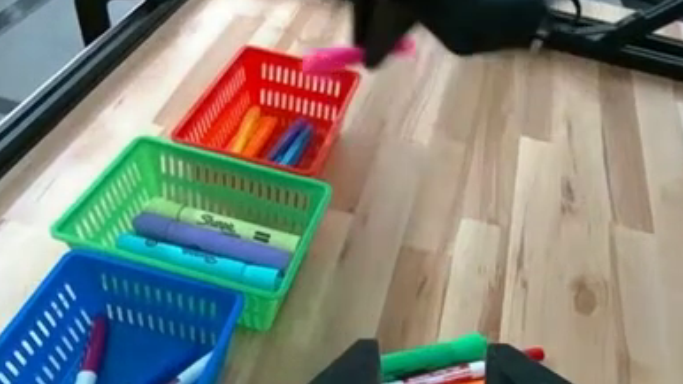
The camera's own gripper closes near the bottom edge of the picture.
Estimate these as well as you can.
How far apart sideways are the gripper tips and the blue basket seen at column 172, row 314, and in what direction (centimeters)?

left by 14.9

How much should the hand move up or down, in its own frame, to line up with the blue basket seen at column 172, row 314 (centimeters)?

down by 9.3

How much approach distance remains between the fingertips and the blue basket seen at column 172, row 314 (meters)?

0.234

